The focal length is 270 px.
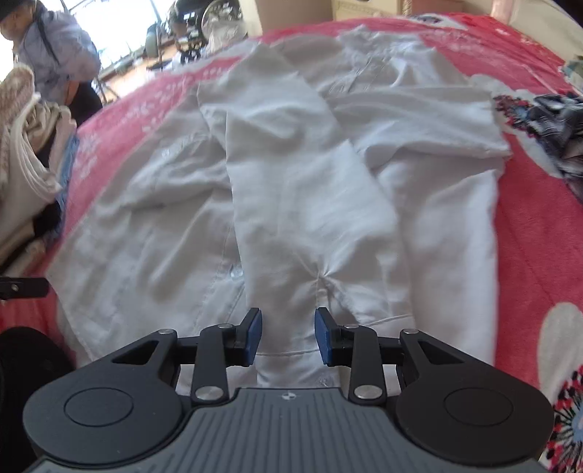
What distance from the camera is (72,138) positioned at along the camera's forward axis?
358 mm

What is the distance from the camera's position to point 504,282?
165mm

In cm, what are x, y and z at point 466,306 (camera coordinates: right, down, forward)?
(12.3, 4.0, 15.7)

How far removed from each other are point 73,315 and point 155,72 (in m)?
2.222

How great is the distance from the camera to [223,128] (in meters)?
0.271

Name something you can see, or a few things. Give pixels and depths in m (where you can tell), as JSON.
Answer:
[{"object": "folded sleeve", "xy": [299, 226], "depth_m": 0.198}, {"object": "person", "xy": [54, 61]}]

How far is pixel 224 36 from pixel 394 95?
1.498 m

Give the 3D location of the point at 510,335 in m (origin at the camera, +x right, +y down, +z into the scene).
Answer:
(0.165, 0.065, 0.145)

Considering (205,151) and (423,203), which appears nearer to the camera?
(423,203)

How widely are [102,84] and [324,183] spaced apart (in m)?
2.794

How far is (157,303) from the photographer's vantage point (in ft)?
0.653

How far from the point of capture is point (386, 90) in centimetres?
27.3

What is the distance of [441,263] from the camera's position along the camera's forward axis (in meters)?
0.176

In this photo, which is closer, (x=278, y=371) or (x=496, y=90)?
(x=278, y=371)

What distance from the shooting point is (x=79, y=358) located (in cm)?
18.5

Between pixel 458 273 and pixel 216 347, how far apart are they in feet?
0.564

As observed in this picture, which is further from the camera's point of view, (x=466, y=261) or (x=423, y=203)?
(x=423, y=203)

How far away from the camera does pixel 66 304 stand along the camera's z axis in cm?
21.3
